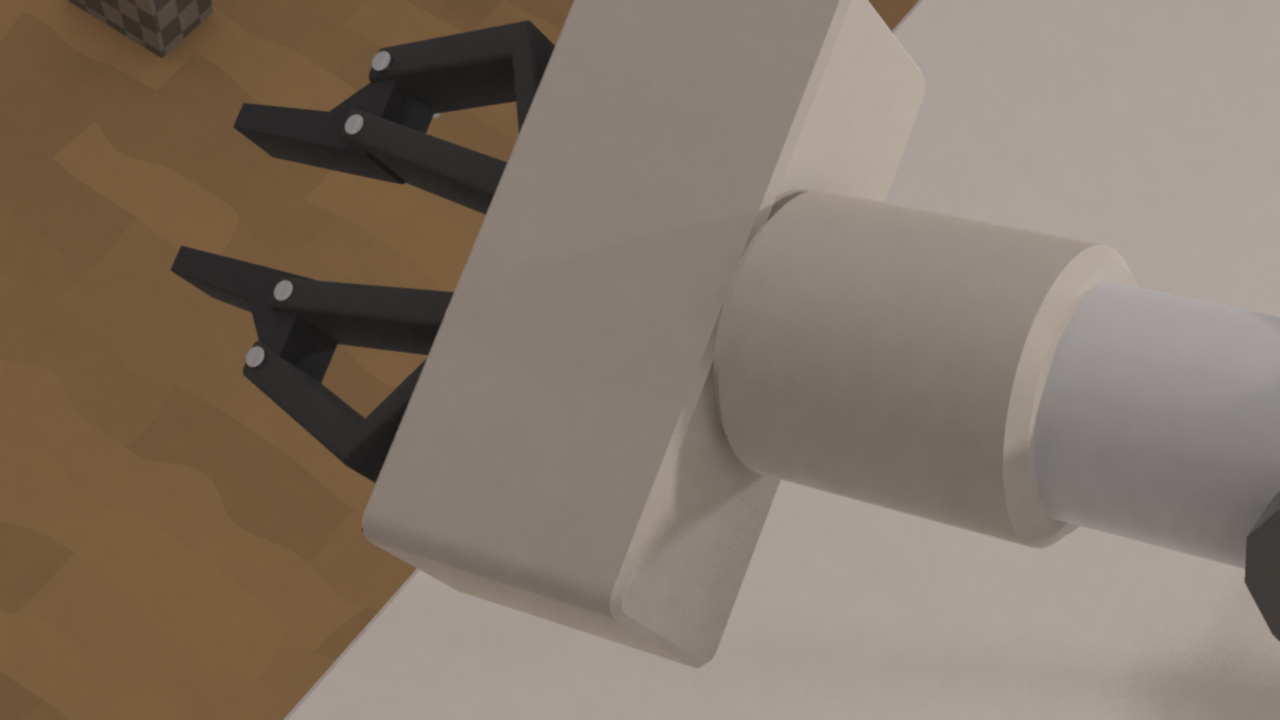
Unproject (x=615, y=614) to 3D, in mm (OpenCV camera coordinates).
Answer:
(-4, 45, 434)

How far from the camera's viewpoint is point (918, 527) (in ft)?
2.683

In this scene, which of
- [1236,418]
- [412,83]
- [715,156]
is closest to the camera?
[1236,418]

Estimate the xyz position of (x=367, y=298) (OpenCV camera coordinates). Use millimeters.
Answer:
(-55, -12, 494)

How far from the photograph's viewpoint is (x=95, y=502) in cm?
188.9

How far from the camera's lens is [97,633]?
1827 mm

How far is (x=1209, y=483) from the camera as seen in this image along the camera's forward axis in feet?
1.300

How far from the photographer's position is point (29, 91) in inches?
83.14

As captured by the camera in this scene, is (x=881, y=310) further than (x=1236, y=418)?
Yes

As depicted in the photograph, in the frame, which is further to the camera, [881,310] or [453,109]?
[453,109]

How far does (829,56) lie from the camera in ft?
1.492

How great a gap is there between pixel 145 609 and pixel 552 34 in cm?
64.3

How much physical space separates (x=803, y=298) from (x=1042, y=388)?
46 millimetres

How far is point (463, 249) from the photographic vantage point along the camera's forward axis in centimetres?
202.7

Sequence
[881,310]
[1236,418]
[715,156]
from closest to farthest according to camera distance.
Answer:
[1236,418] → [881,310] → [715,156]

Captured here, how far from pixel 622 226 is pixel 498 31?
0.223 ft

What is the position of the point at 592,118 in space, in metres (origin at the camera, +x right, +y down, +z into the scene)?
(-0.009, -0.047, 0.472)

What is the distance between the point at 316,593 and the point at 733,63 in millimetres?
1430

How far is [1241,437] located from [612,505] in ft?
0.369

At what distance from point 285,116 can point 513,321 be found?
9.4 centimetres

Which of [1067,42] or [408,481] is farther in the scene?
[1067,42]

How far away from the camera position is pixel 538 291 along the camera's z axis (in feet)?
1.519

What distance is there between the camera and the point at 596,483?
0.442 meters
